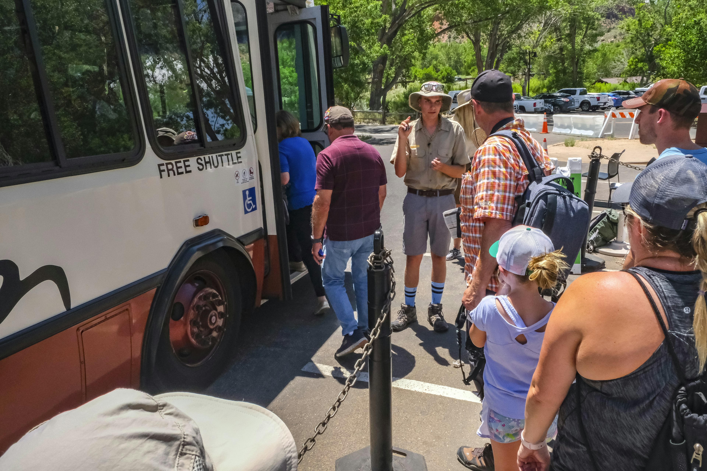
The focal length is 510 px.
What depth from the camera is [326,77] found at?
18.3 feet

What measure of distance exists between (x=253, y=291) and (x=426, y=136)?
74.4 inches

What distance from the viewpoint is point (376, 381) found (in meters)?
2.42

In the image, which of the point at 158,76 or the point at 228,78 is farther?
the point at 228,78

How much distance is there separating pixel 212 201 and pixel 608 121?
64.7 feet

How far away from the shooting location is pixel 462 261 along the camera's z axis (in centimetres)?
612

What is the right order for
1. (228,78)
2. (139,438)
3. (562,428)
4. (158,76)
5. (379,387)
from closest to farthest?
1. (139,438)
2. (562,428)
3. (379,387)
4. (158,76)
5. (228,78)

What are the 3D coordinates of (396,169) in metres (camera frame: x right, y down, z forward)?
(0.36, -0.56, 4.27)

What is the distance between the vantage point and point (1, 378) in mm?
2102

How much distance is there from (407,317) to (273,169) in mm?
1706

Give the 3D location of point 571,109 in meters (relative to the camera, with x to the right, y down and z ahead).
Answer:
(16.19, -9.34, 37.69)

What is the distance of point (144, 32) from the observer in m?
2.88

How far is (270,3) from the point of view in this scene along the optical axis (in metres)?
5.37

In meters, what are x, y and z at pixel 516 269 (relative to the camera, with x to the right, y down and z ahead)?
(0.65, 0.14, 2.03)

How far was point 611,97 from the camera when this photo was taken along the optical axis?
39000mm

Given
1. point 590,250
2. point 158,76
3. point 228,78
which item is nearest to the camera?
point 158,76

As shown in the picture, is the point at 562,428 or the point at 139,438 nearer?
the point at 139,438

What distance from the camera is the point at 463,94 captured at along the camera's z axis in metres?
5.33

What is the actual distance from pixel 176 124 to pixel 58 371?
157cm

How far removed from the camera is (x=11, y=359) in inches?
83.4

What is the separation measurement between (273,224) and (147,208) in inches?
54.7

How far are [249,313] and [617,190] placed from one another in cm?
281

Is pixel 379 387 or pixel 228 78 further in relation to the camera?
pixel 228 78
